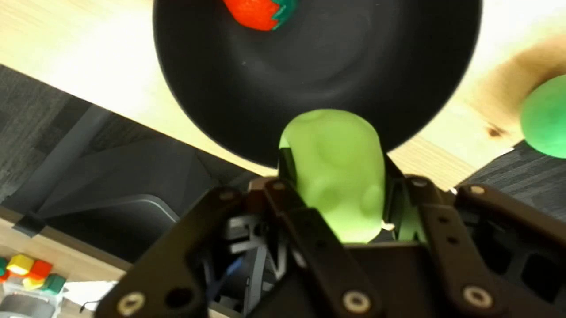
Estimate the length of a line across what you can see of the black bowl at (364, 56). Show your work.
Actual size ≈ 16.6 cm
Edge pixels: (168, 83), (457, 83)
Size in the image = 457 - 168 = 289 px
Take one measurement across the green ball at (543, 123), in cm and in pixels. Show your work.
Actual size ≈ 4.8 cm
Edge pixels: (543, 84), (543, 153)
Size in the image = 153 - 84 = 69 px
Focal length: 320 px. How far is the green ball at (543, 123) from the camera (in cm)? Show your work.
Depth = focal length × actual size / size in the image = 320 × 4.8 / 69 = 22.3 cm
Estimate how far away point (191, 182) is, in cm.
95.3
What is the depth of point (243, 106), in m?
0.24
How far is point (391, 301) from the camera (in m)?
0.07
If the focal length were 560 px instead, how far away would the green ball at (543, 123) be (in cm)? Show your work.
Depth = focal length × actual size / size in the image = 560 × 4.8 / 69 = 39.0 cm
